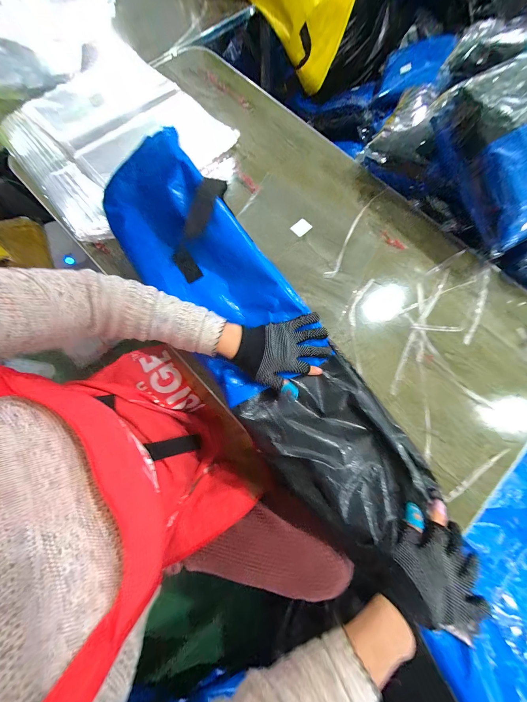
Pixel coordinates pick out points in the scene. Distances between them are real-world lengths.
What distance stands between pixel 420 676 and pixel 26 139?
4.542 feet

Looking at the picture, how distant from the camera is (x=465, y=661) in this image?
0.429 m

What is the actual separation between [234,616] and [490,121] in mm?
1277

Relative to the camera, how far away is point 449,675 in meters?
0.437

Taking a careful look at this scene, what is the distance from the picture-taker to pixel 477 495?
0.381 meters

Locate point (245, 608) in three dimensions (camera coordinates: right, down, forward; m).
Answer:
(-0.055, 0.770, 0.689)

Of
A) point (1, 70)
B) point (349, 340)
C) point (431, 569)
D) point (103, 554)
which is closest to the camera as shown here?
point (103, 554)

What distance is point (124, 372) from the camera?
1.482 feet

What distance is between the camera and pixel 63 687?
141 mm

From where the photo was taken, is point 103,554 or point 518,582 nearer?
point 103,554

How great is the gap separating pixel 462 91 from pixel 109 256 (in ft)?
2.302

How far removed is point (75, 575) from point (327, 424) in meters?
0.320

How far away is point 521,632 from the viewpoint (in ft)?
1.557

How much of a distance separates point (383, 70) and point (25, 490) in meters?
1.676

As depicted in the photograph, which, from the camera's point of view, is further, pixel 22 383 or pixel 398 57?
pixel 398 57

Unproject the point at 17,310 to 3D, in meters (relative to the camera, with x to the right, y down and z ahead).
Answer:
(-0.225, -0.037, 0.210)

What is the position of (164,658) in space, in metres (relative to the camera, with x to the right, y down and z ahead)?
(-0.274, 0.847, 0.635)

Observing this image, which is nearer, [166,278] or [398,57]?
[166,278]

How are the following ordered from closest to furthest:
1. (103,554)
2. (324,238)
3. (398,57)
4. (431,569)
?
(103,554) → (431,569) → (324,238) → (398,57)

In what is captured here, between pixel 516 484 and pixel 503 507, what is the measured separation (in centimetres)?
5.8

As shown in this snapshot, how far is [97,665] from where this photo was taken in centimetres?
15.8

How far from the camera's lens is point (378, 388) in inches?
16.49

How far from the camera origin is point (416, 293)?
460 mm
